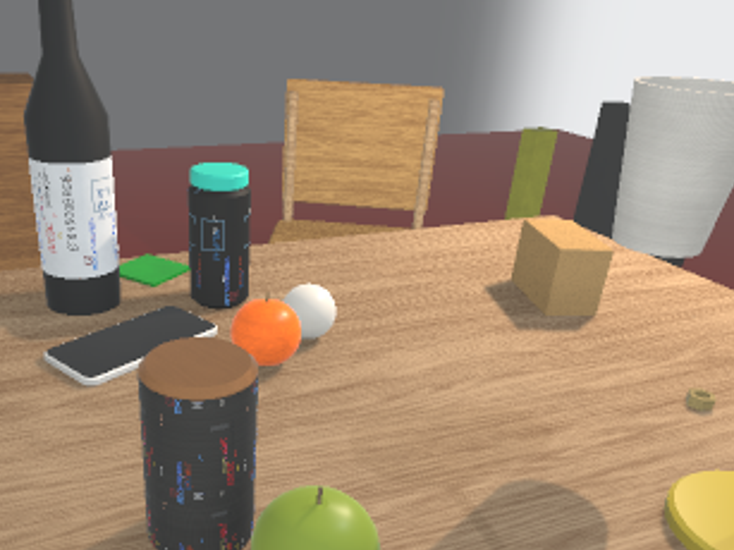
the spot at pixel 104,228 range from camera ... 27 inches.
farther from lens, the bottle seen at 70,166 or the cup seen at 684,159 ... The bottle.
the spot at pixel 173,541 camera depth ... 15 inches.
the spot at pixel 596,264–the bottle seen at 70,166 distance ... 21 inches.
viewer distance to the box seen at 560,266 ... 31 inches.
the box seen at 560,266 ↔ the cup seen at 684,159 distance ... 11 inches.
